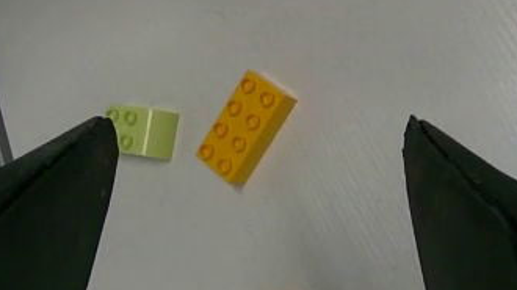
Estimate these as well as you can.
Would a ruler show the orange lego at [251, 118] as wider than 1.9cm? yes
wondering how long the orange lego at [251, 118] is
[cm] 6.4cm
